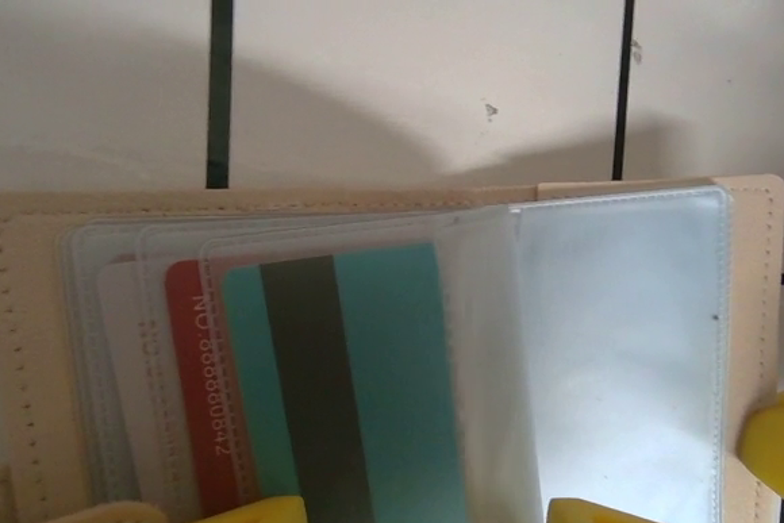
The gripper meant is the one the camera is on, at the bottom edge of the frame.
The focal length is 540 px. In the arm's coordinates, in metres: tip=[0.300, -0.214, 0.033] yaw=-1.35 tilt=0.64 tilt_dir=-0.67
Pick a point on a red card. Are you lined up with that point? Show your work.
Red card: at (192, 392)
Spot straight below the gripper: (427, 522)
Error right in the image ≈ -0.036 m
Error up in the image ≈ 0.024 m
Image right, in the arm's axes = (cos(yaw), sin(yaw)) = (cos(-1.35), sin(-1.35)) = (0.219, -0.976)
Image up, in the arm's axes = (-sin(yaw), cos(yaw)) = (0.976, 0.219)
Move = error right × image right + error up × image up = -0.036 × (0.219, -0.976) + 0.024 × (0.976, 0.219) = (0.016, 0.040) m
Target = tip + move = (0.300, -0.214) + (0.016, 0.040) = (0.316, -0.174) m
Length of the move = √(0.016² + 0.040²) = 0.043 m
Lined up (within 0.02 m)? 0.043 ≥ 0.02, so no
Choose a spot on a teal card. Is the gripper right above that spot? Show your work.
Teal card: at (395, 446)
Spot straight below the gripper: (427, 522)
Error right in the image ≈ -0.005 m
Error up in the image ≈ 0.014 m
Image right, in the arm's axes = (cos(yaw), sin(yaw)) = (cos(-1.35), sin(-1.35)) = (0.219, -0.976)
Image up, in the arm's axes = (-sin(yaw), cos(yaw)) = (0.976, 0.219)
Move = error right × image right + error up × image up = -0.005 × (0.219, -0.976) + 0.014 × (0.976, 0.219) = (0.013, 0.008) m
Target = tip + move = (0.300, -0.214) + (0.013, 0.008) = (0.313, -0.206) m
Length of the move = √(0.013² + 0.008²) = 0.015 m
Lined up (within 0.02 m)? 0.015 < 0.02, so yes
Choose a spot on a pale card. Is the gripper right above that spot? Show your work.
Pale card: at (125, 352)
Spot straight below the gripper: (427, 522)
Error right in the image ≈ -0.045 m
Error up in the image ≈ 0.032 m
Image right, in the arm's axes = (cos(yaw), sin(yaw)) = (cos(-1.35), sin(-1.35)) = (0.219, -0.976)
Image up, in the arm's axes = (-sin(yaw), cos(yaw)) = (0.976, 0.219)
Move = error right × image right + error up × image up = -0.045 × (0.219, -0.976) + 0.032 × (0.976, 0.219) = (0.021, 0.051) m
Target = tip + move = (0.300, -0.214) + (0.021, 0.051) = (0.321, -0.163) m
Length of the move = √(0.021² + 0.051²) = 0.055 m
Lined up (within 0.02 m)? 0.055 ≥ 0.02, so no
